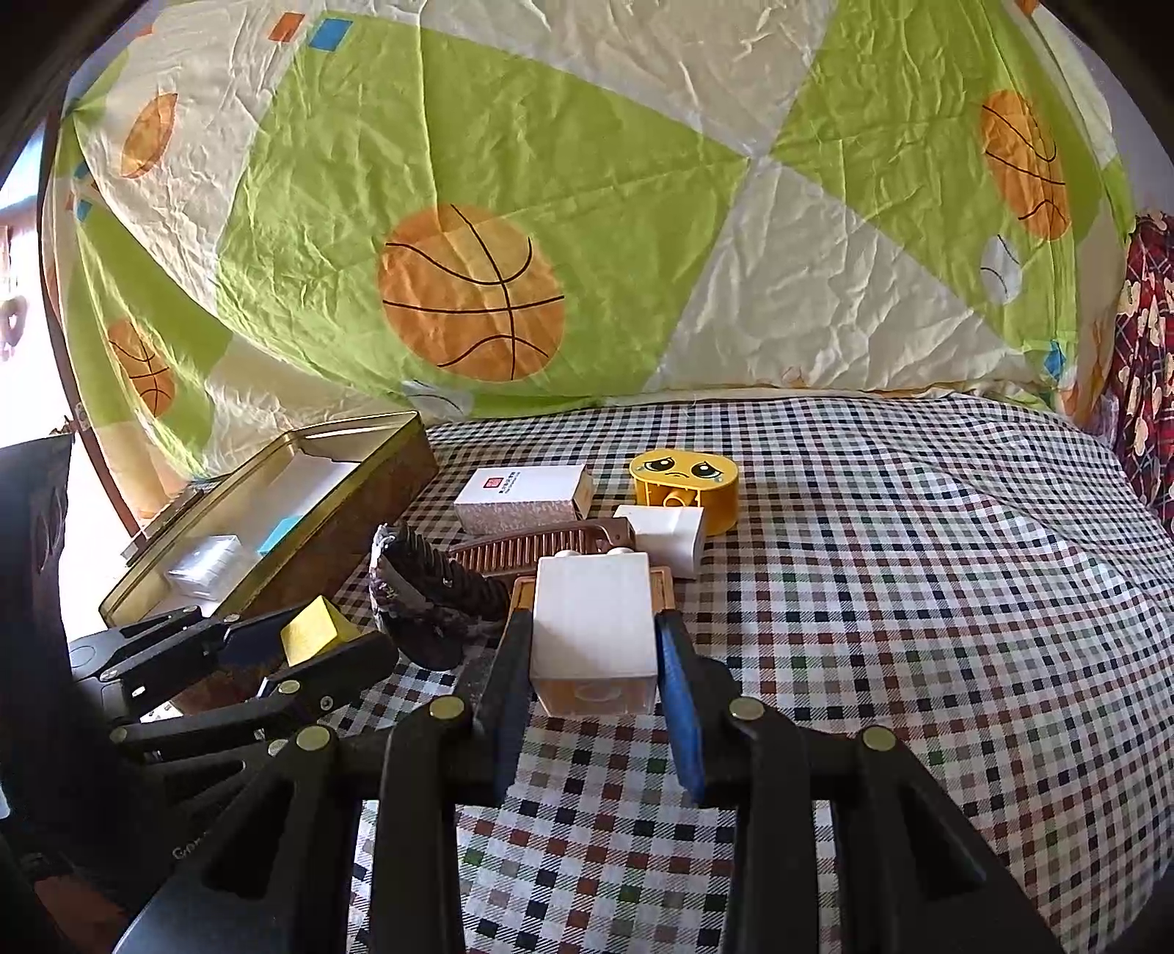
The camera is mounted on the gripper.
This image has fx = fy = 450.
Is the left half of the image free of the yellow block at (315, 632)? Answer in JSON.
=> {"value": "no"}
If this photo were rotated 360 degrees, which side would the yellow block at (315, 632) be on, left or right? Answer in JSON.
=> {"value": "left"}
